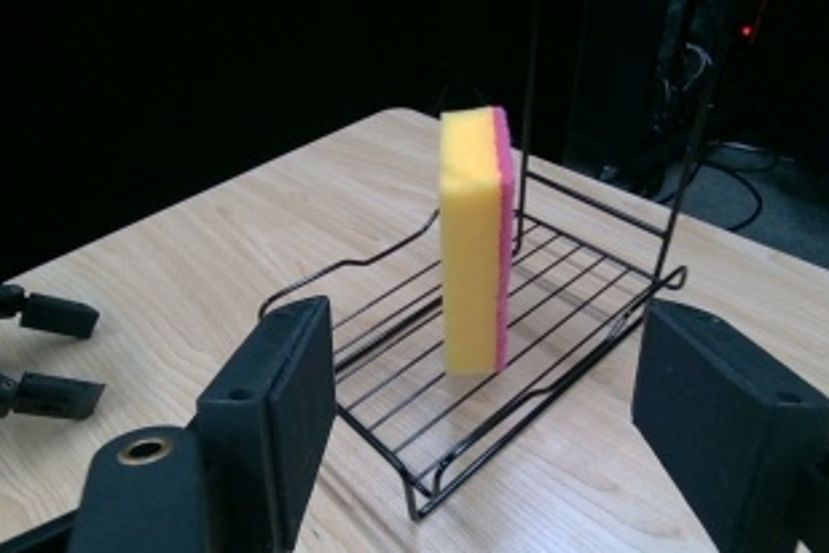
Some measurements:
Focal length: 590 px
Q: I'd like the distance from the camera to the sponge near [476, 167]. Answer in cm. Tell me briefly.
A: That's 23.1 cm.
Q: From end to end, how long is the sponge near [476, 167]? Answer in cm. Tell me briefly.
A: 12.3 cm or so.
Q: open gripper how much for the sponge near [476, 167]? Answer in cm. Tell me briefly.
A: That'd be about 2.8 cm.
